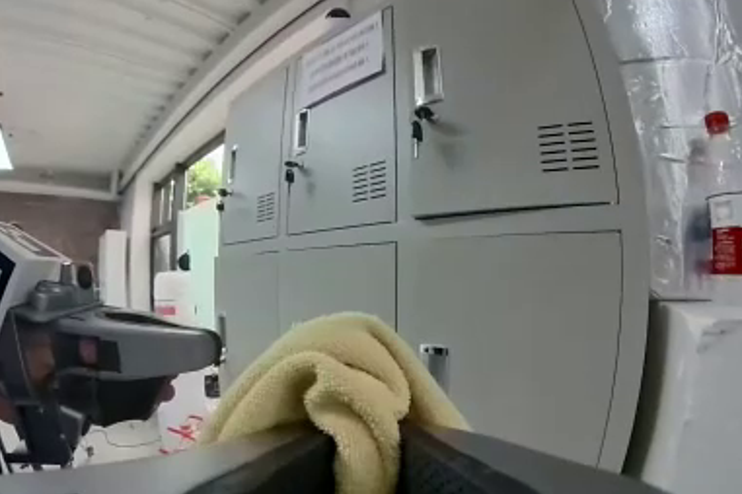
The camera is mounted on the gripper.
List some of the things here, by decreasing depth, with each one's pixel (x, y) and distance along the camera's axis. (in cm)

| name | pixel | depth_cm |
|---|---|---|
| grey metal locker | [252, 142] | 68.8 |
| grey metal locker | [246, 281] | 67.1 |
| grey metal locker | [343, 146] | 50.4 |
| grey metal locker | [361, 279] | 47.9 |
| grey metal locker | [526, 327] | 33.1 |

